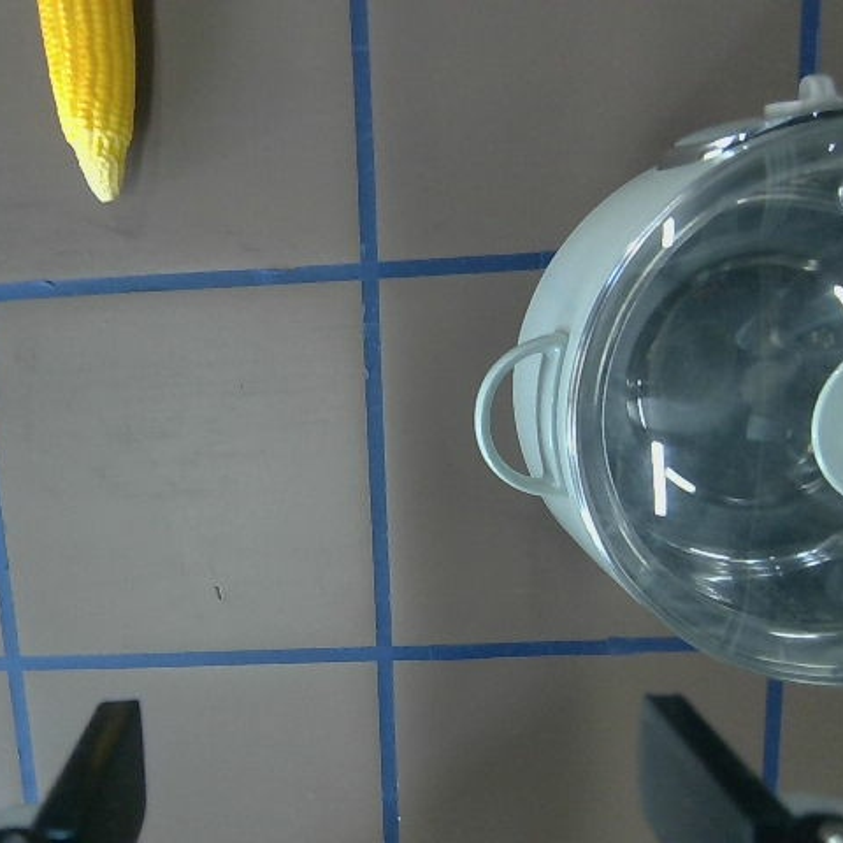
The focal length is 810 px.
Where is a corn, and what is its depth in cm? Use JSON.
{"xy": [88, 34], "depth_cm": 41.8}
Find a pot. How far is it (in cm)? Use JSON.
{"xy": [692, 364], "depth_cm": 41.2}
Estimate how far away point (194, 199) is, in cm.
47.0
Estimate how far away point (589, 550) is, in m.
0.372
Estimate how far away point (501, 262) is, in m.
0.465
